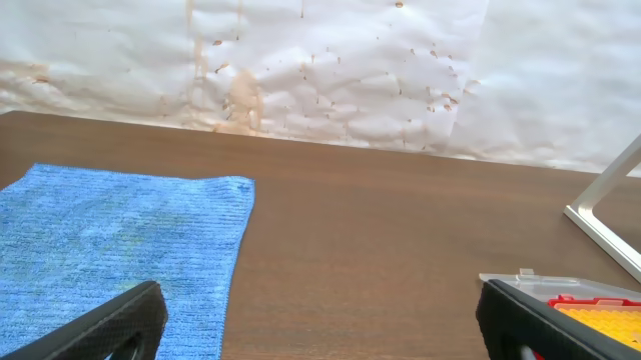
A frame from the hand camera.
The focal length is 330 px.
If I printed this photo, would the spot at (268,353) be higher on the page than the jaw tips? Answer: No.
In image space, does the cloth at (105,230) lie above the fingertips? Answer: Yes.
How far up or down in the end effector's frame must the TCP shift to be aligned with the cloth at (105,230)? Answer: The up/down offset of the cloth at (105,230) from the tool axis, in the gripper's own frame, is 13.0 cm down.
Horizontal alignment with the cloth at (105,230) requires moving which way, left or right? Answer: With respect to the fingers, the cloth is located on the left.
